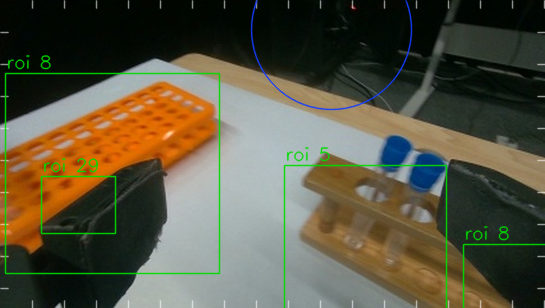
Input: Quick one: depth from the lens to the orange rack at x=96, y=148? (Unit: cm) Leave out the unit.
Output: 30.1
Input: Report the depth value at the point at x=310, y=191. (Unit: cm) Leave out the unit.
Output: 30.3
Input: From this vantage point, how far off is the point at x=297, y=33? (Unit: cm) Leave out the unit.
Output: 146.0
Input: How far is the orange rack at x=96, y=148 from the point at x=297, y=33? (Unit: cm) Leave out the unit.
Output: 135.7
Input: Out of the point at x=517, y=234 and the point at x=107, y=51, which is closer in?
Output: point at x=517, y=234
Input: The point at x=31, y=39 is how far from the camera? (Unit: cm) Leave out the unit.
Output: 90.8
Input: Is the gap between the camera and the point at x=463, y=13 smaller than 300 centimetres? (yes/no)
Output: yes
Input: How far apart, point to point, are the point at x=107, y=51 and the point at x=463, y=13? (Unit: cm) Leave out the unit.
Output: 172.9
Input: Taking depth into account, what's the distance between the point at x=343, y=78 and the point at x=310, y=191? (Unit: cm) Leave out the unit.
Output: 164.6
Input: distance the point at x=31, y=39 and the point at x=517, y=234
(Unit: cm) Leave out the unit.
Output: 125.5
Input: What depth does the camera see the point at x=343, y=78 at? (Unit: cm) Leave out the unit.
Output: 180.5
